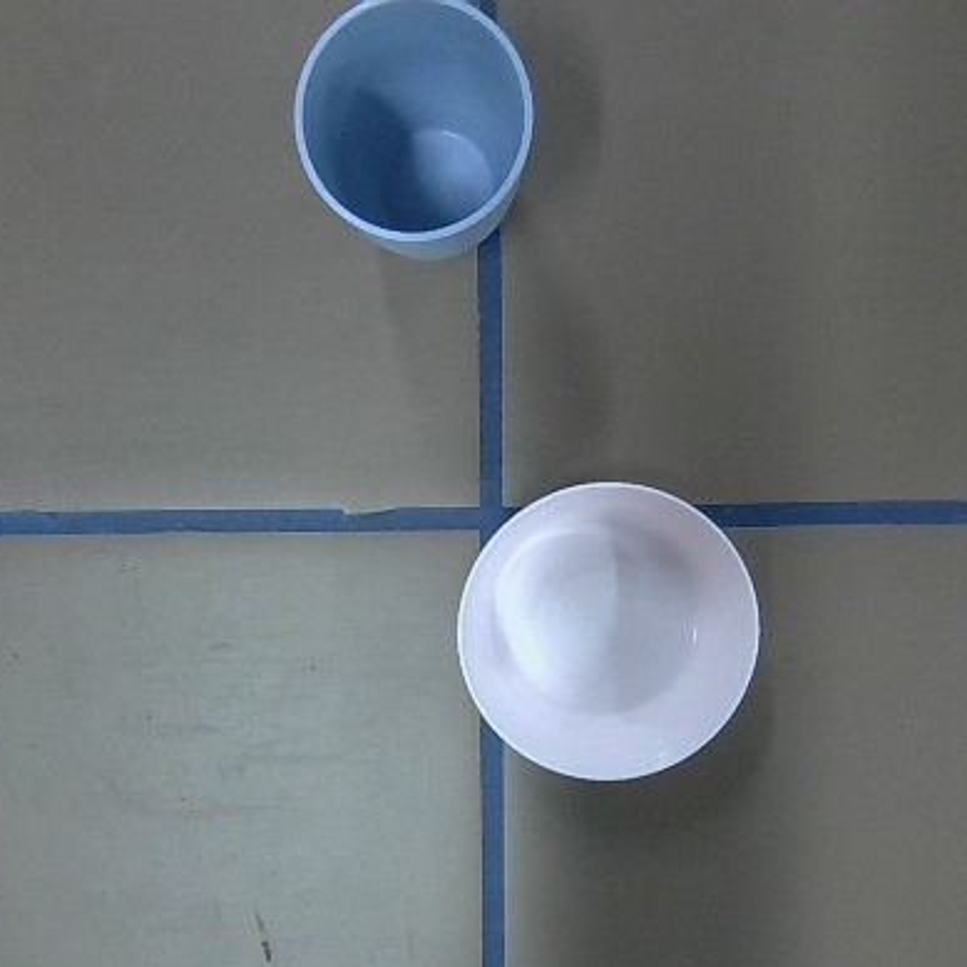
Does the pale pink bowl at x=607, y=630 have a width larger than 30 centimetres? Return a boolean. false
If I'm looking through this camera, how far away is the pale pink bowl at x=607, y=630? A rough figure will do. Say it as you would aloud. forty-nine centimetres
